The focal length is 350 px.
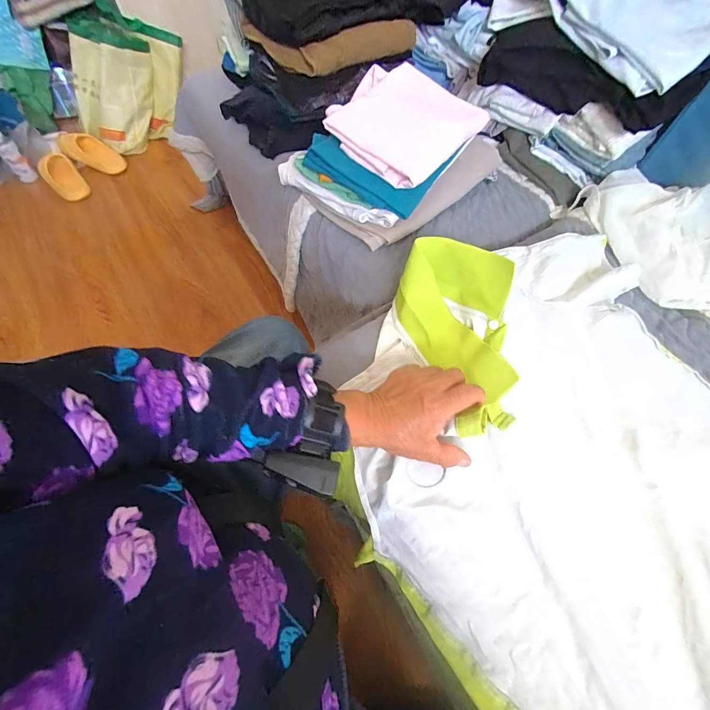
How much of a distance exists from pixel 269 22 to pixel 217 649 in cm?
88.5

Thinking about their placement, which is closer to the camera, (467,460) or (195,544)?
(195,544)

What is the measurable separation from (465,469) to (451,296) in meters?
0.234

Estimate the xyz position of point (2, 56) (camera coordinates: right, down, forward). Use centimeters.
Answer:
(-139.3, -118.2, 140.3)

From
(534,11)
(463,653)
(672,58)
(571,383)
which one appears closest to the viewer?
(463,653)

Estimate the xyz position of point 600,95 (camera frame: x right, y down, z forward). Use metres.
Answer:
(0.383, -0.404, 0.553)

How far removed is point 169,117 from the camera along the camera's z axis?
1522mm

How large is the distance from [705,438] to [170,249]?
4.486 ft

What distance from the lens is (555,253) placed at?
1.714ft

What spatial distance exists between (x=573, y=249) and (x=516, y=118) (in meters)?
0.300

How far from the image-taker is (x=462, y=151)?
58.9 cm

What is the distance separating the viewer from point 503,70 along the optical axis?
608 millimetres

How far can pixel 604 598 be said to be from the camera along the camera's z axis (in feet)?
1.066

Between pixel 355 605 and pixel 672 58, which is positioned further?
pixel 355 605

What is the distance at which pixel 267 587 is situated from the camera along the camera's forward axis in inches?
10.57

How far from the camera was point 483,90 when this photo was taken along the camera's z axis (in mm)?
663

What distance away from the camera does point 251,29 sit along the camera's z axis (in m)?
0.661

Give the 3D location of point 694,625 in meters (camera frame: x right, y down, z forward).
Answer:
(0.301, 0.240, 0.315)

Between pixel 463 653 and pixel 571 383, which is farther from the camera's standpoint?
pixel 571 383

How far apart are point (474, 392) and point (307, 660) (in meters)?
0.262

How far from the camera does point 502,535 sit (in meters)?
0.350

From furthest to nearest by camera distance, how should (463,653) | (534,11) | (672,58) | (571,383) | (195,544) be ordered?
(534,11), (672,58), (571,383), (463,653), (195,544)

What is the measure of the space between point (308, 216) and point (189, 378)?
1.524 feet
